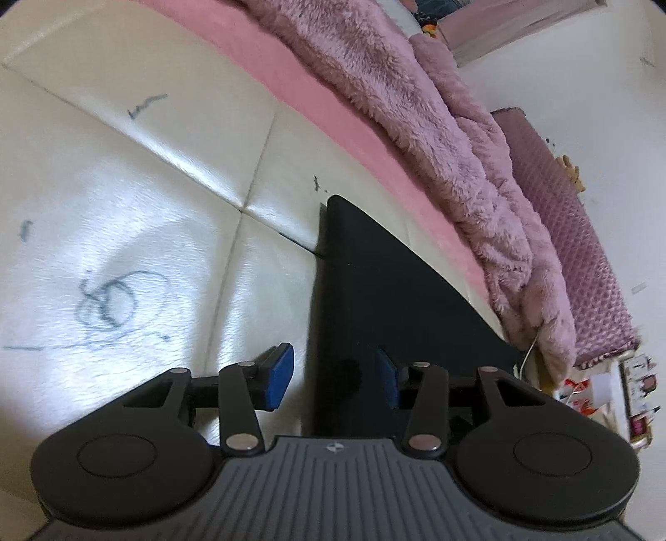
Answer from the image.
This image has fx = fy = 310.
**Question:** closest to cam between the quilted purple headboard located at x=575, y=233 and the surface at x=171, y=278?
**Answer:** the surface at x=171, y=278

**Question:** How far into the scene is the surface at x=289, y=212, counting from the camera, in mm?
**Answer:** 214 mm

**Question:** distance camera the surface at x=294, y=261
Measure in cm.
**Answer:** 20.0 cm

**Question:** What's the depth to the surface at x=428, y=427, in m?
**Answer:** 0.064 m

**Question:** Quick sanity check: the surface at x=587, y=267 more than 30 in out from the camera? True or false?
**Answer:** true

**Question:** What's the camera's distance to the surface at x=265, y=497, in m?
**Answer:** 0.044 m

